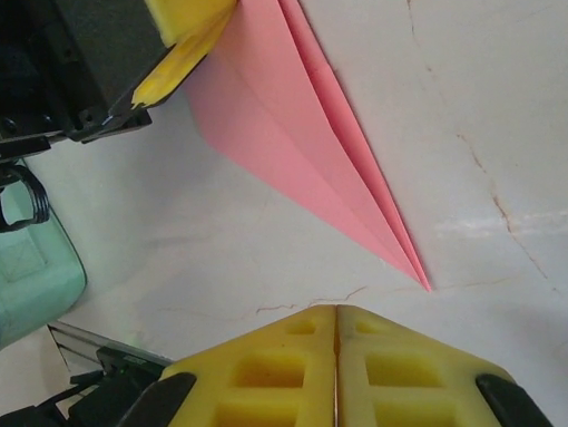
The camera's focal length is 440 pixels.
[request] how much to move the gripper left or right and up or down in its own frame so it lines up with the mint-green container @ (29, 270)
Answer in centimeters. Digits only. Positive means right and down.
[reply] -29.1, 19.8
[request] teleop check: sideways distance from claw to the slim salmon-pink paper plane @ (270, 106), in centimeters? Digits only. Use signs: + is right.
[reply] -3.0
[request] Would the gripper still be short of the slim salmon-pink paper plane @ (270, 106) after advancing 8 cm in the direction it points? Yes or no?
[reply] yes
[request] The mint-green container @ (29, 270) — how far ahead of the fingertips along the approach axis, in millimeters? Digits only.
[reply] 255
